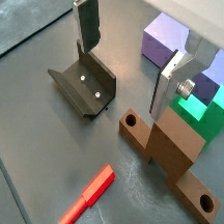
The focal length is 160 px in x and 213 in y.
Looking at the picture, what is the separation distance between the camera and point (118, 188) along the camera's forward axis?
27.8cm

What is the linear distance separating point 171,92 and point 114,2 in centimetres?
46.6

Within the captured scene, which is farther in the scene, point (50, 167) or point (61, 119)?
point (61, 119)

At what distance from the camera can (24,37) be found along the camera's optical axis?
429 millimetres

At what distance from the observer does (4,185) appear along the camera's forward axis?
0.881 feet

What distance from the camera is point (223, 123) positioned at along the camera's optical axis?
0.769 ft

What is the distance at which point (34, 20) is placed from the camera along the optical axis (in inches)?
17.24

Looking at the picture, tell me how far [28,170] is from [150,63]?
12.43 inches

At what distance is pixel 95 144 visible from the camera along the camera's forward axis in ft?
1.019

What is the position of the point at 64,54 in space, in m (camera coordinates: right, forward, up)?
(-0.121, 0.410, 0.111)

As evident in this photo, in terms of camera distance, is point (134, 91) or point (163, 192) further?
point (134, 91)

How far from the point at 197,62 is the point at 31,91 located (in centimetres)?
35.7

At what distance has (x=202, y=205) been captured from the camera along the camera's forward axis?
0.264m

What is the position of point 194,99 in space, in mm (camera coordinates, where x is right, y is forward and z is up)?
(146, 285, 17)

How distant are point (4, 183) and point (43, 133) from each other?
0.088 metres

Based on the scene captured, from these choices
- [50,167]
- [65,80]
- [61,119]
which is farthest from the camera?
[65,80]

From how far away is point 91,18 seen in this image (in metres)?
0.136
